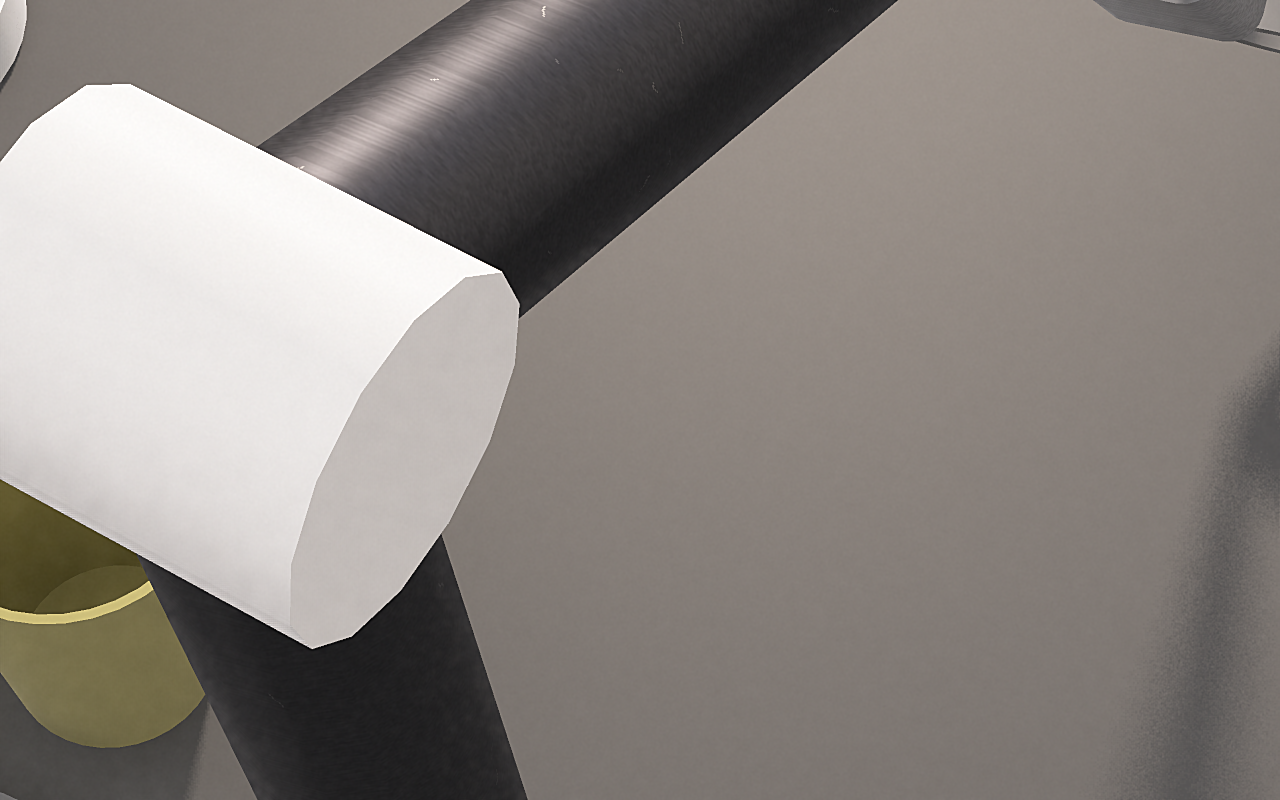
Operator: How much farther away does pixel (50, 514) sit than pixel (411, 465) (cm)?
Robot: 60 cm.
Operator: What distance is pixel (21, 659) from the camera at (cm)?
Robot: 118 cm.
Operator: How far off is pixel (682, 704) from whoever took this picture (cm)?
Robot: 124 cm.
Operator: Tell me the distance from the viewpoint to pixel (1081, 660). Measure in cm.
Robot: 124 cm.
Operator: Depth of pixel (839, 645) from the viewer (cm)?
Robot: 125 cm.
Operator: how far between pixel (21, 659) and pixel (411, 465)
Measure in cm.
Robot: 56 cm.
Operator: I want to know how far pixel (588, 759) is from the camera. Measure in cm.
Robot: 123 cm.
